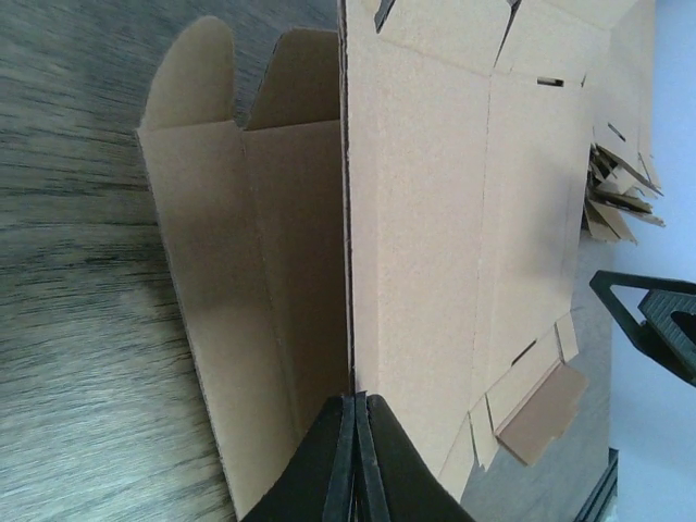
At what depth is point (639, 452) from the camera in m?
0.661

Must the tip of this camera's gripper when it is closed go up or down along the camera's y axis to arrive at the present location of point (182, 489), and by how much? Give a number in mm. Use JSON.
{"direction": "down", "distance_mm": 37}

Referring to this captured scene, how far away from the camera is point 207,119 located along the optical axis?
130 millimetres

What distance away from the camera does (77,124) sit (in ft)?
0.364

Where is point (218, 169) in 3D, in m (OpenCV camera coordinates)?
(-0.042, -0.030, 0.132)

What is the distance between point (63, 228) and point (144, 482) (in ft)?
0.252

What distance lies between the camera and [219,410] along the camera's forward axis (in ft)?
0.437

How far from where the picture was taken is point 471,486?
0.290 m

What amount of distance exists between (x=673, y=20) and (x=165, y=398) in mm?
843

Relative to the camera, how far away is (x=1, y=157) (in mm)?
99

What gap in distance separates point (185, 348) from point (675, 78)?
79.2 cm

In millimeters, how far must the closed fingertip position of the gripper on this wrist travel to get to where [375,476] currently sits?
35

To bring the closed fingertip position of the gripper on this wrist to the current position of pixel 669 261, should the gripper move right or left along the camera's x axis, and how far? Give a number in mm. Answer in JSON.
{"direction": "right", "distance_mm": 477}

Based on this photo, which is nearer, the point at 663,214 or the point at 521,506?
the point at 521,506

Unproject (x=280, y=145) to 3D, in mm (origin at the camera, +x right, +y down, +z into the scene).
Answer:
(-25, -41, 145)

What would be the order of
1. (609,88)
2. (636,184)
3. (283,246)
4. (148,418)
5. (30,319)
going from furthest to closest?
(636,184) → (609,88) → (283,246) → (148,418) → (30,319)

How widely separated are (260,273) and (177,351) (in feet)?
0.116

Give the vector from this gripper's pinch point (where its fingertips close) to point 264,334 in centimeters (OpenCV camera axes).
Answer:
(-3.0, -1.1, 4.9)

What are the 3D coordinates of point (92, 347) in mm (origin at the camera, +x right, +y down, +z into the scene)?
(-70, 22, 115)

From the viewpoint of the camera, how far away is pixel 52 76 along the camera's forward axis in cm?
10.7

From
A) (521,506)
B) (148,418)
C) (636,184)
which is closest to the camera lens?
(148,418)

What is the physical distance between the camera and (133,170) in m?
0.122

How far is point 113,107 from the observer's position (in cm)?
11.7

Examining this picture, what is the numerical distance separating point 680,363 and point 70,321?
36.8 cm

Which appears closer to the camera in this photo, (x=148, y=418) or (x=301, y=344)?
(x=148, y=418)

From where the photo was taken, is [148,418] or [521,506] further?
[521,506]

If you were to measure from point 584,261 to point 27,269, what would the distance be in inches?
21.01
